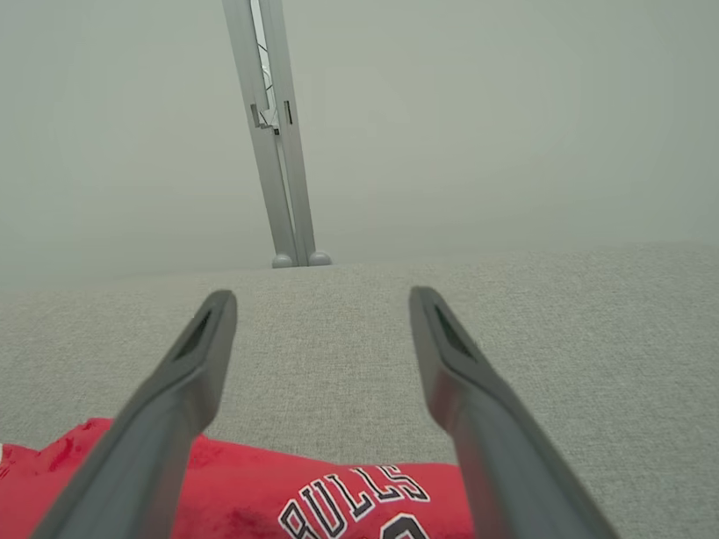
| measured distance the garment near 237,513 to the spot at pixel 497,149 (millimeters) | 627 |
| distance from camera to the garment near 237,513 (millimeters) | 176 |
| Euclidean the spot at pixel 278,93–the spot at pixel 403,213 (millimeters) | 274 |
